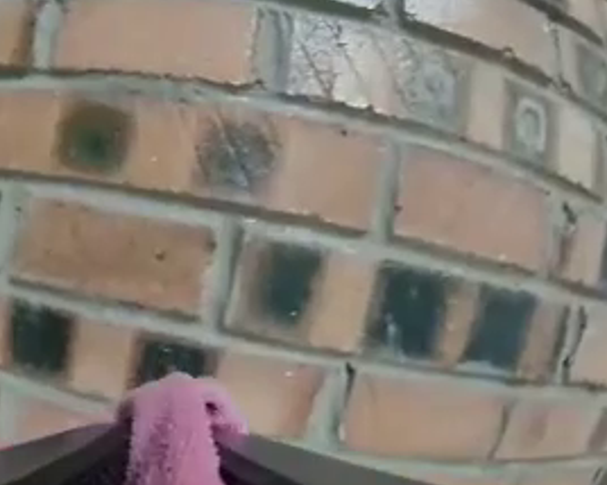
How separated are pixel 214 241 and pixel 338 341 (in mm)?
83

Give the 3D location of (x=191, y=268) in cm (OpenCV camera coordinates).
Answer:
(-5.4, 1.3, 16.2)

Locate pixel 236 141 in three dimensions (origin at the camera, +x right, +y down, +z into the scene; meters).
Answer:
(-0.031, -0.050, 0.165)

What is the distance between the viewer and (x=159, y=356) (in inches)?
6.31

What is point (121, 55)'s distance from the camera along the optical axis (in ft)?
0.487

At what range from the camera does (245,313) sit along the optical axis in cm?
17.0

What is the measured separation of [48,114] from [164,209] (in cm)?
8.4

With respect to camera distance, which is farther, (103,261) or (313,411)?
(313,411)

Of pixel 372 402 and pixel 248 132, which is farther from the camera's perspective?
pixel 372 402

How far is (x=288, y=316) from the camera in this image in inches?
6.91

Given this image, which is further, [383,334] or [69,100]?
[383,334]

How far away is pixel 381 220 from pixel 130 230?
5.02 inches

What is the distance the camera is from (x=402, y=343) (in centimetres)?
19.2

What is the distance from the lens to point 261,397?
6.88 inches

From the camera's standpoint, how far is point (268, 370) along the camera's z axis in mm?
175

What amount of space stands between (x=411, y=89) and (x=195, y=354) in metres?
0.180

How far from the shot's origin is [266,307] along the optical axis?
0.566 feet

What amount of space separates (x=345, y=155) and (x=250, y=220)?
0.191 ft

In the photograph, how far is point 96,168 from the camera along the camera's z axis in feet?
0.485

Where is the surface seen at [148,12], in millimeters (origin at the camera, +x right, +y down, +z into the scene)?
(-71, -125, 151)

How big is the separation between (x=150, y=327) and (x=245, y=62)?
0.145 meters
